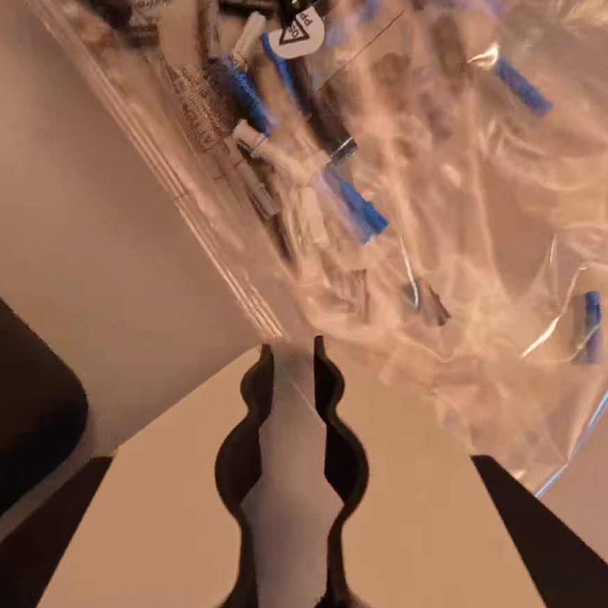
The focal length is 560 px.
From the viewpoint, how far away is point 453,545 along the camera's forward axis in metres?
0.073

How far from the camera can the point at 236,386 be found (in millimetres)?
111

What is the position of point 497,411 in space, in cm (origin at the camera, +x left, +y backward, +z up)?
(-6.1, -17.3, -3.6)

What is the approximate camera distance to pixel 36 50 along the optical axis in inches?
6.28

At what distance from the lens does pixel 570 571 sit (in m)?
0.070

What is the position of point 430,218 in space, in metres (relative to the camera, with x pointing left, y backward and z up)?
(-0.039, -0.180, 0.023)

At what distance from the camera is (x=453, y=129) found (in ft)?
0.621

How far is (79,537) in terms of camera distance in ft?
0.239

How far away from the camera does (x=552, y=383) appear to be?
181mm

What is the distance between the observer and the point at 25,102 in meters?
0.155

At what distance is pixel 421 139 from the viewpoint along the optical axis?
0.608 feet
